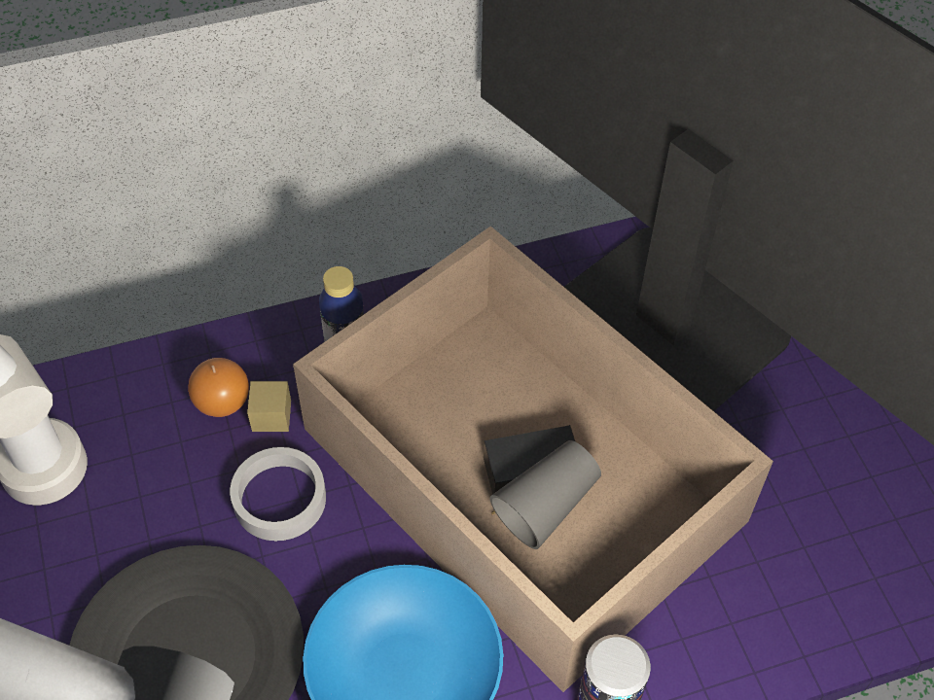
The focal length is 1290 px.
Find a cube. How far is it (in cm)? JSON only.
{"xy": [269, 406], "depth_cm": 130.7}
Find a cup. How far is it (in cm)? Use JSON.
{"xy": [546, 493], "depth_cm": 120.0}
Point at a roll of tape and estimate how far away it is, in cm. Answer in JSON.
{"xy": [266, 463], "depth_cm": 129.9}
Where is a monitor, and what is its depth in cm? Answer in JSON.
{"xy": [743, 179], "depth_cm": 118.5}
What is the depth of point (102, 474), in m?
1.303
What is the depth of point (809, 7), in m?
1.005
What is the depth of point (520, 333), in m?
1.403
